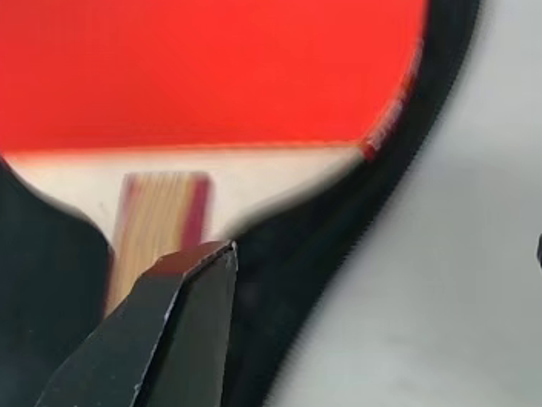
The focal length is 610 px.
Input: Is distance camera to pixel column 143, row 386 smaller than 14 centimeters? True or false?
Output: True.
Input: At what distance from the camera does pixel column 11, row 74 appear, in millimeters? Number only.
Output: 211
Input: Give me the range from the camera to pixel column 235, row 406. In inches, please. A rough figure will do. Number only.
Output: 7
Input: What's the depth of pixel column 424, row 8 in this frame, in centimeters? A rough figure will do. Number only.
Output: 17
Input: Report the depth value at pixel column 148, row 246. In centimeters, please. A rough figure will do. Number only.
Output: 18
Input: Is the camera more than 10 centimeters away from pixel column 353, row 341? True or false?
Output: True.
